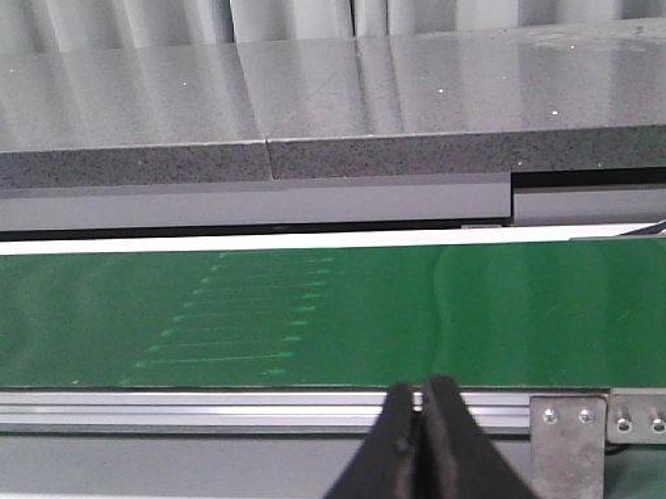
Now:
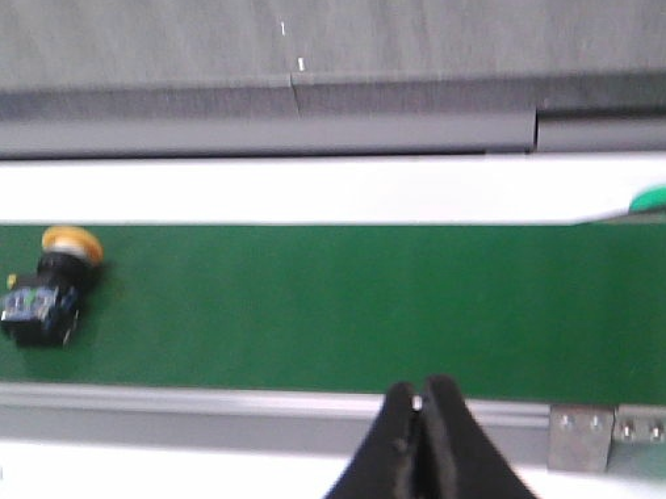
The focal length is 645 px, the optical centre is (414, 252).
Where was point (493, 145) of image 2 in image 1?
[469, 219]
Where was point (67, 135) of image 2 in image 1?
[34, 210]
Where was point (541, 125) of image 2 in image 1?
[517, 195]
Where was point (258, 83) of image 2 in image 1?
[232, 147]
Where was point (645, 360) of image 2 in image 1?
[638, 350]
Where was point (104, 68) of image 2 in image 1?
[81, 141]
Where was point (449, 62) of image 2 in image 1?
[424, 128]
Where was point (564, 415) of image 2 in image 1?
[546, 409]
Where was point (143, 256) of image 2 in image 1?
[82, 281]
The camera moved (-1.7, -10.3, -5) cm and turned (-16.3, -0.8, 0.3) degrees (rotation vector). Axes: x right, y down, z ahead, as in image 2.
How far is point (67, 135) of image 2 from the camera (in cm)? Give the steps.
Same point in image 1: (34, 210)
Lens distortion: small
Corrected for the turn = (34, 210) rotated by (16.3, 0.8, -0.3) degrees = (23, 20)
Disparity in y = 20 − 135 = -115 px
Pixels from centre = 20 − 252 = -232 px
Depth = (focal length × move down − pixels from centre × move ahead) / disparity = (645 × (-10.3) − (-232) × (-5)) / (-115) = (-6643.5 − 1160) / (-115) = -7803.5 / (-115) = 67.9 cm
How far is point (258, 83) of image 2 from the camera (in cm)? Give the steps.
Same point in image 1: (232, 147)
Lens distortion: small
Corrected for the turn = (232, 147) rotated by (16.3, 0.8, -0.3) degrees = (224, -54)
Disparity in y = -54 − 83 = -137 px
Pixels from centre = -54 − 252 = -306 px
Depth = (focal length × move down − pixels from centre × move ahead) / disparity = (645 × (-10.3) − (-306) × (-5)) / (-137) = (-6643.5 − 1530) / (-137) = -8173.5 / (-137) = 59.7 cm
